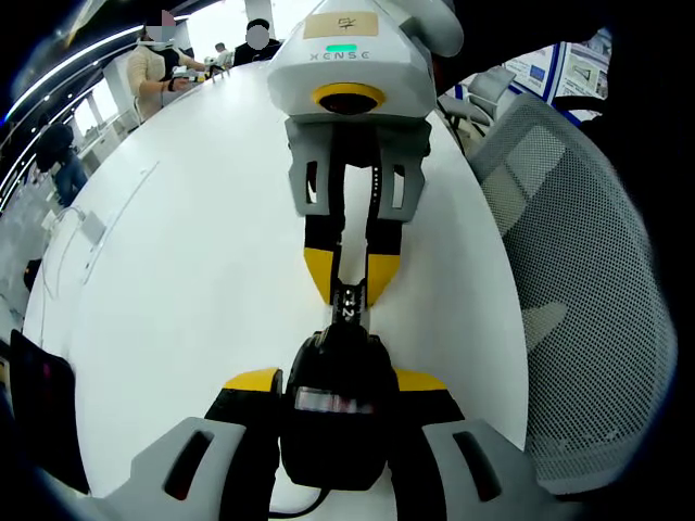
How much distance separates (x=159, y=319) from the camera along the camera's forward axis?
0.173m

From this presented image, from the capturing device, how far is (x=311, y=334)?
0.562 feet

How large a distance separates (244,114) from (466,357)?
0.594m

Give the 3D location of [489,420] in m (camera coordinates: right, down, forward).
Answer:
(0.121, 0.128, 0.127)

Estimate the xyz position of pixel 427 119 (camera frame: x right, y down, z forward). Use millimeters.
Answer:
(167, -284, 366)

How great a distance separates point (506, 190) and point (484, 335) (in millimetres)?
197

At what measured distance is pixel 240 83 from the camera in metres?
0.665

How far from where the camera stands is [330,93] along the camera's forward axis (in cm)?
6.9

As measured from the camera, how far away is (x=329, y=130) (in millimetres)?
124

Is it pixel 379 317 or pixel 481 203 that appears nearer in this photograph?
pixel 379 317

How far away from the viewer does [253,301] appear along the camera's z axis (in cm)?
18.6

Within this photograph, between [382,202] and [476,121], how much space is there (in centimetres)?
177.5

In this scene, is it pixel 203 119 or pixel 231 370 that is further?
pixel 203 119

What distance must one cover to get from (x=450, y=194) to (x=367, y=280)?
171mm

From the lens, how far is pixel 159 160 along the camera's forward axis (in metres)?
0.355

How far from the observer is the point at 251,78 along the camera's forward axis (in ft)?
2.262

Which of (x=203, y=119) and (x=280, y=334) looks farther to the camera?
(x=203, y=119)
